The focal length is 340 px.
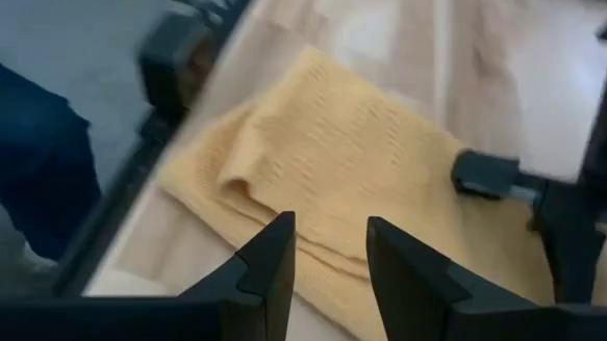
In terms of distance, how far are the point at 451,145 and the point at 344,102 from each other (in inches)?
3.67

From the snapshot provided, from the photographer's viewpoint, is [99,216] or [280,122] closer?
[99,216]

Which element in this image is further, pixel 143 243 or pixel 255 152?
pixel 255 152

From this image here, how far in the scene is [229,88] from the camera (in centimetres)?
25.5

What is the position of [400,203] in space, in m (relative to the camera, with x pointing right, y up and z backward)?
(0.067, -0.023, -0.233)

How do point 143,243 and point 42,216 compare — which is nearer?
point 143,243

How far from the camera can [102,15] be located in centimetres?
142.0

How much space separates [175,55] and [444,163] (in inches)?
8.02

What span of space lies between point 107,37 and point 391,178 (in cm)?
151.8

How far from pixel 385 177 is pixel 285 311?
17.3 cm

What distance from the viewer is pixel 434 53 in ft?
1.096

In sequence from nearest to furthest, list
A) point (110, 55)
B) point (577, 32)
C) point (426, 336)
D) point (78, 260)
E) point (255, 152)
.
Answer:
1. point (426, 336)
2. point (78, 260)
3. point (255, 152)
4. point (577, 32)
5. point (110, 55)

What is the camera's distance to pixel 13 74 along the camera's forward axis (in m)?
0.486

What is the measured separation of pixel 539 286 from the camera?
0.221m

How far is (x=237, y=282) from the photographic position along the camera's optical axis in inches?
2.45

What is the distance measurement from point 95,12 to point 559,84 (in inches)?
66.21

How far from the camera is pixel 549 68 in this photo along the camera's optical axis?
0.363 meters

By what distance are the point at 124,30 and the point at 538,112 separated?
155.7 cm

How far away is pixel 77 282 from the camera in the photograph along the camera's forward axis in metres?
0.166

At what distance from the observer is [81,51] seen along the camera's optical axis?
129.3cm

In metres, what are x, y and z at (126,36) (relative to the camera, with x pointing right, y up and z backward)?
(-0.737, 0.558, -1.384)

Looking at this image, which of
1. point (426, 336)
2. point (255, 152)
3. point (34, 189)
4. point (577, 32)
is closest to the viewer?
point (426, 336)

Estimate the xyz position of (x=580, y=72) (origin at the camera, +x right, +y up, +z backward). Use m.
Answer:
(0.306, 0.109, -0.371)
